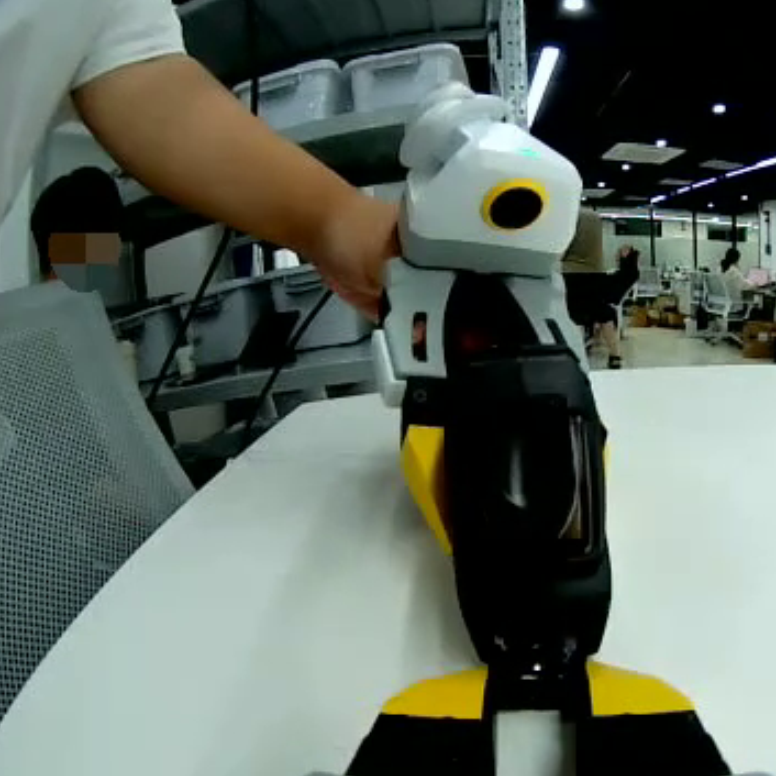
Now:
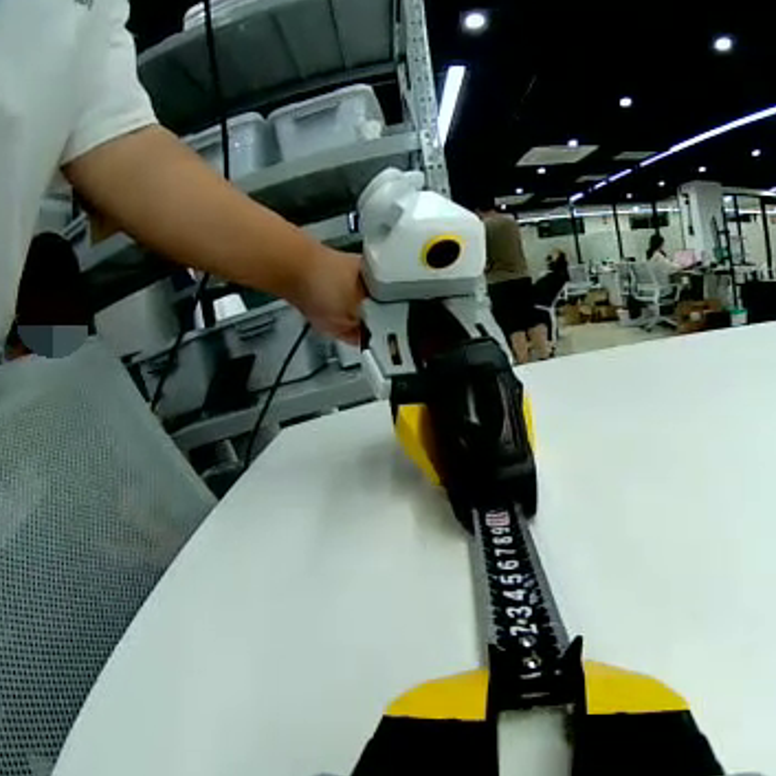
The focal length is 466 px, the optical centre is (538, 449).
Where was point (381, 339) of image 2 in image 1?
[403, 319]
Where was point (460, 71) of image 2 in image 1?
[554, 53]
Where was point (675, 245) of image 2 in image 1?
[751, 261]
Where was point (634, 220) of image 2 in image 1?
[712, 231]
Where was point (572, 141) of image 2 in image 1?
[660, 142]
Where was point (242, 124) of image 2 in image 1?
[316, 70]
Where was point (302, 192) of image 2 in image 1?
[374, 149]
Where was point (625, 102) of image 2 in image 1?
[718, 108]
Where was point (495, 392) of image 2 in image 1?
[567, 444]
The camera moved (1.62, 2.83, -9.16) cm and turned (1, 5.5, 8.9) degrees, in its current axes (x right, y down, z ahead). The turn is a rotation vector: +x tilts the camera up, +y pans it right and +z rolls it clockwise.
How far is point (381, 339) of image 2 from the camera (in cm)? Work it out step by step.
Same point in image 1: (403, 319)
Lens distortion: too large to triangulate
Estimated depth ≈ 28.1 cm
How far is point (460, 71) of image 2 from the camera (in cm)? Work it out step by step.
Same point in image 1: (554, 53)
Lens distortion: too large to triangulate
Estimated depth ≈ 247.7 cm
